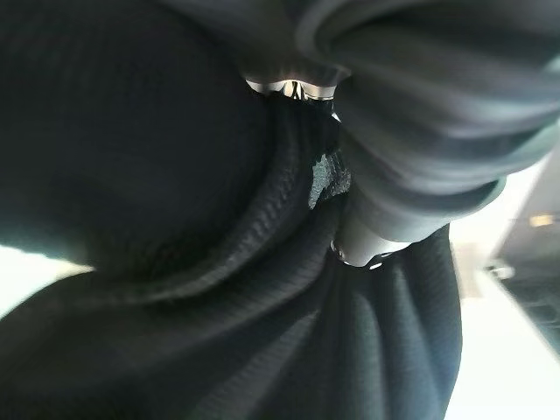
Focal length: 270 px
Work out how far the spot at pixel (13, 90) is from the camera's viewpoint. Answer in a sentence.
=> In this image, the depth of the spot at pixel (13, 90) is roughly 6.0 centimetres.
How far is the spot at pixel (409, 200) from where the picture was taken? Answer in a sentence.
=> The spot at pixel (409, 200) lies at roughly 7.0 centimetres from the camera.
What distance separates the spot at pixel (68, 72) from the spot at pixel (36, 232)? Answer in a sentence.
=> A straight line from the spot at pixel (68, 72) to the spot at pixel (36, 232) would be 4.1 centimetres long.
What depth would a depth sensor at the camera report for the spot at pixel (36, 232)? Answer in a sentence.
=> The photo places the spot at pixel (36, 232) at a depth of 6.8 centimetres.
